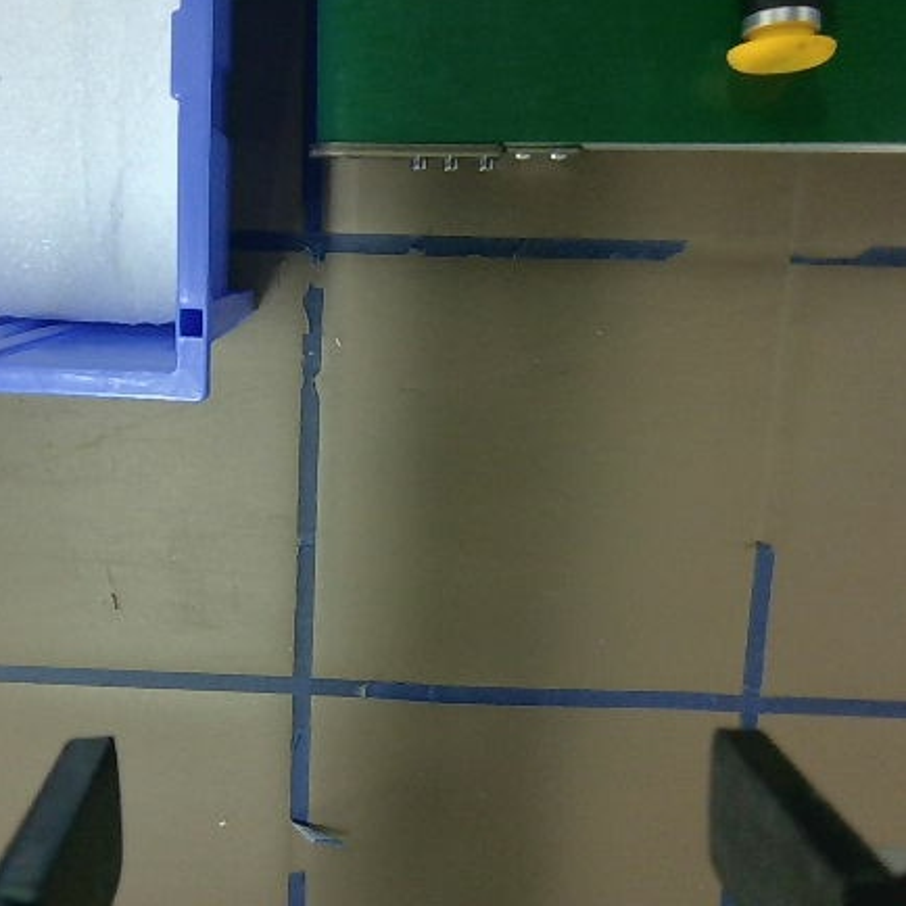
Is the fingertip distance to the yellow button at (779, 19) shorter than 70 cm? Yes
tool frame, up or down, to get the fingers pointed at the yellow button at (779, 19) Up
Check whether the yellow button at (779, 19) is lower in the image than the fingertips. No
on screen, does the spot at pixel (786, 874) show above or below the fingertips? Below
